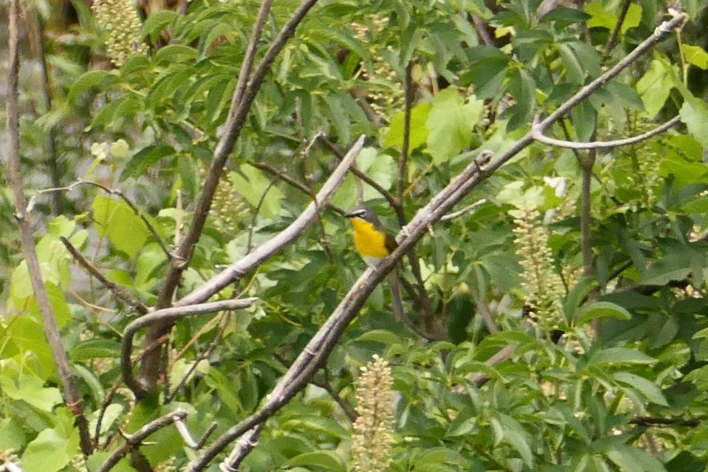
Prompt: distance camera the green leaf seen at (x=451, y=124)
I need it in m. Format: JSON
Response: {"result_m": 2.20}

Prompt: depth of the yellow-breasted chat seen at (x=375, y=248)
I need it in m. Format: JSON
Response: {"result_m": 2.40}

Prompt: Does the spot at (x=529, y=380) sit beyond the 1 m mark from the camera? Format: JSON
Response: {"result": true}

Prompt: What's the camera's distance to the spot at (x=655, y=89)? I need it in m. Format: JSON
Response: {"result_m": 2.33}

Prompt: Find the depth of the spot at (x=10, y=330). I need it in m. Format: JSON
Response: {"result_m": 1.92}

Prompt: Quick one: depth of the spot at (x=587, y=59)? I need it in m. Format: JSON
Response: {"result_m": 2.07}

